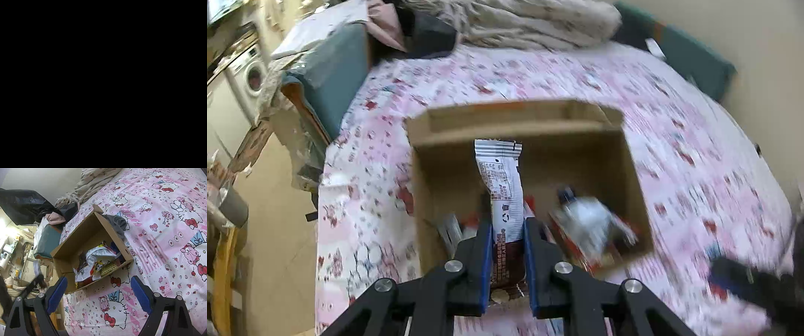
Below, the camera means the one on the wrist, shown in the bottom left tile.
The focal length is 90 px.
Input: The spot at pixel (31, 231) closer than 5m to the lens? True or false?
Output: True.
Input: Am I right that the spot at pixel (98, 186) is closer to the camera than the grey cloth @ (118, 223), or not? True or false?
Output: False.
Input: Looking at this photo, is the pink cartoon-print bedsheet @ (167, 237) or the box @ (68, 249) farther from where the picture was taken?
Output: The more distant is the box.
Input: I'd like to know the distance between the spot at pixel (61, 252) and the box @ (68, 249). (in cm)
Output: Estimated: 3.4cm.
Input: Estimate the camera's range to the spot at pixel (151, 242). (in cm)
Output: That's 25.4cm.
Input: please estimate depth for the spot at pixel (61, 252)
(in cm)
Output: 36.4cm from the camera.
